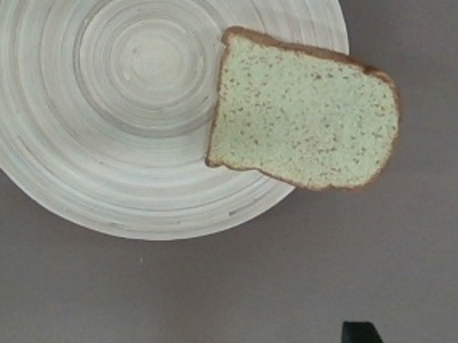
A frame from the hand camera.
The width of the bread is 139 mm.
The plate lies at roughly 505 mm from the camera.
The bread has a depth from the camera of 479 mm.
